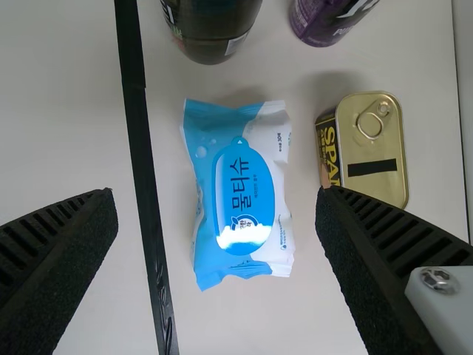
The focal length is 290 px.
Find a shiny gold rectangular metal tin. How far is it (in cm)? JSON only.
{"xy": [369, 151], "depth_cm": 23.4}
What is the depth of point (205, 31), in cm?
19.0
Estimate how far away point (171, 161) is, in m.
0.261
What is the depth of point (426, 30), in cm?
28.8
